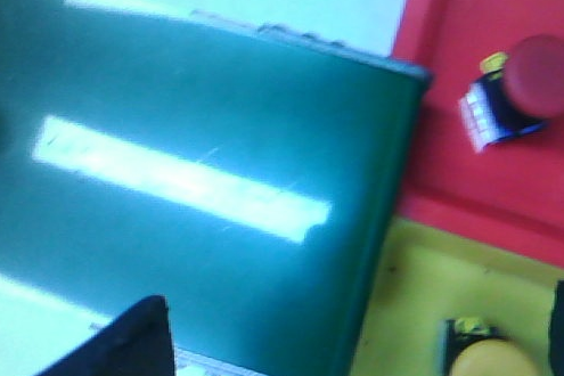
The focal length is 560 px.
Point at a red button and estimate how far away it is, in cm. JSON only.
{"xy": [546, 72], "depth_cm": 24.6}
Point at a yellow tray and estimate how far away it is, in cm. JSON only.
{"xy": [436, 275], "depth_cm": 31.4}
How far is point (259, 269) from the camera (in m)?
0.24
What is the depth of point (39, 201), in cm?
24.7
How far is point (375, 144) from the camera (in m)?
0.25
